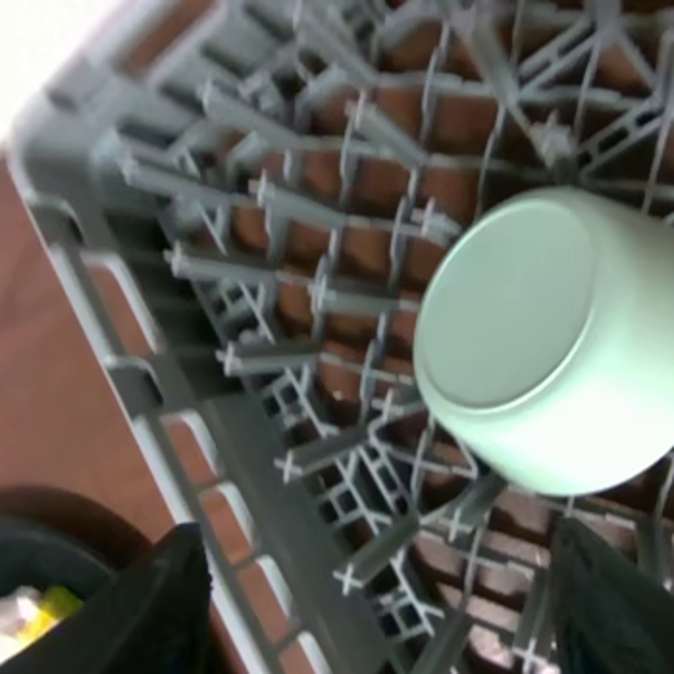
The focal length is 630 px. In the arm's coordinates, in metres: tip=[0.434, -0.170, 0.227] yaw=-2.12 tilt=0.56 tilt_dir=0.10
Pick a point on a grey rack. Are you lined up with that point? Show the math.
Grey rack: pixel (339, 93)
Spot straight below the gripper: (512, 450)
Gap right in the image ~ -0.110 m
Gap up in the image ~ 0.174 m
Image right, in the arm's axes = (cos(yaw), sin(yaw)) = (cos(-2.12), sin(-2.12)) = (-0.522, -0.853)
Image up, in the arm's axes = (-sin(yaw), cos(yaw)) = (0.853, -0.522)
Move = gap right * image right + gap up * image up = -0.110 * (-0.522, -0.853) + 0.174 * (0.853, -0.522) = (0.206, 0.003) m
Target = tip + move = (0.434, -0.170) + (0.206, 0.003) = (0.640, -0.167) m
Length of the move = sqrt(0.206**2 + 0.003**2) = 0.206 m
Lined up (within 0.02 m)? 0.206 >= 0.02, so no
